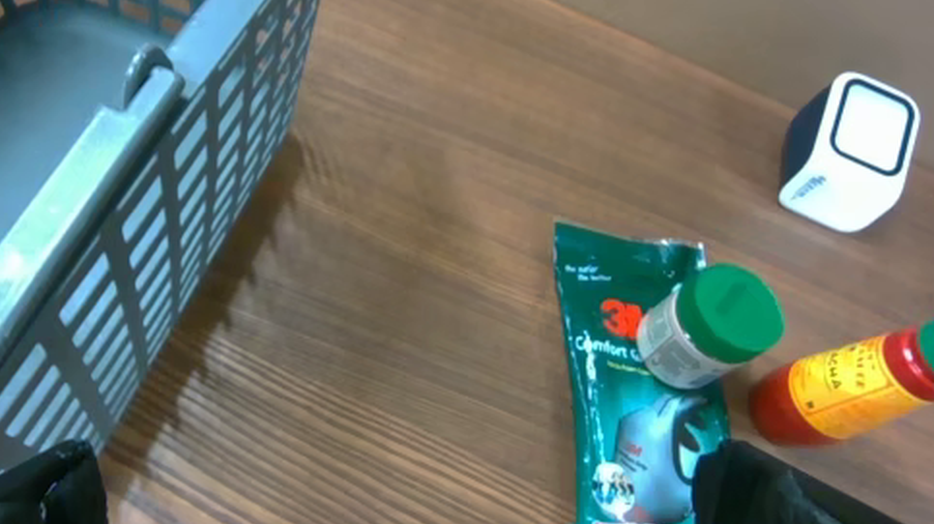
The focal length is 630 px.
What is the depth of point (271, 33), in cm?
28.8
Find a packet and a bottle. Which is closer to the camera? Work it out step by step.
Packet: at (648, 424), depth ≈ 45.0 cm
Bottle: at (851, 387), depth ≈ 40.8 cm
Comparison: 40.8 < 45.0
Closer: bottle
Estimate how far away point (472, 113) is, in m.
0.584
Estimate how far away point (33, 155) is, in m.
0.449
